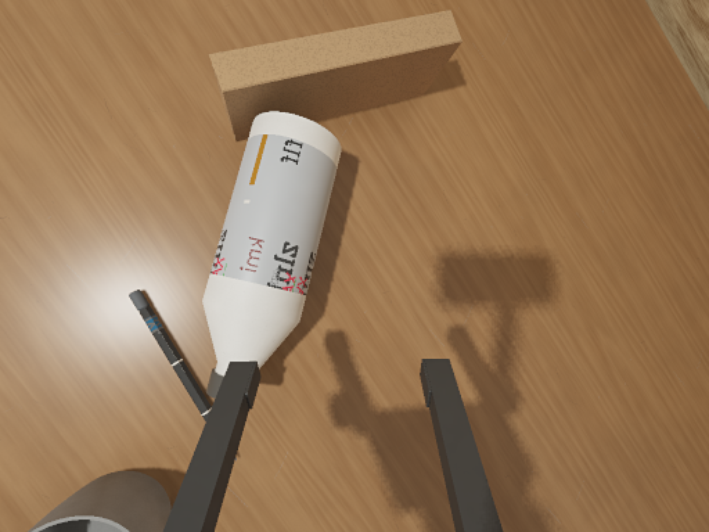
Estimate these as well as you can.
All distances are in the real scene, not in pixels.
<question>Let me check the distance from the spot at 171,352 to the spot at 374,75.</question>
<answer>about 235 millimeters</answer>
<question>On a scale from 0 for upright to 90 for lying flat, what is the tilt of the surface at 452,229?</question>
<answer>about 90°</answer>
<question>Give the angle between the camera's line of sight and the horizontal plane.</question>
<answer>about 76°</answer>
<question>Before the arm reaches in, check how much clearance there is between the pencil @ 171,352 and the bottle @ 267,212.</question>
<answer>about 20 millimeters</answer>
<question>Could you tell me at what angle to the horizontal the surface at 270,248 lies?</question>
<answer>about 4°</answer>
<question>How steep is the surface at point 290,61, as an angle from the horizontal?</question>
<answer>about 0°</answer>
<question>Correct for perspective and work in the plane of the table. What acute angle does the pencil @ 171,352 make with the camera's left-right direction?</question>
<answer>about 59°</answer>
